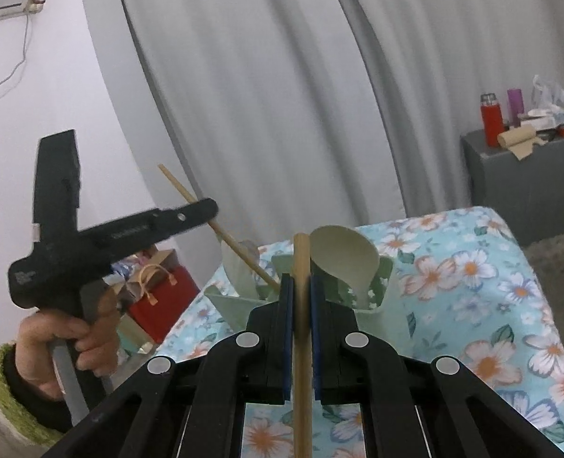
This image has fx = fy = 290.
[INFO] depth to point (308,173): 128 centimetres
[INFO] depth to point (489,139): 80 centimetres
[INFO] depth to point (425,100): 92 centimetres
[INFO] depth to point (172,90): 128 centimetres
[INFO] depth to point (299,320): 11 centimetres
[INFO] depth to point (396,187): 107 centimetres
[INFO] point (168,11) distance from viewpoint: 105 centimetres
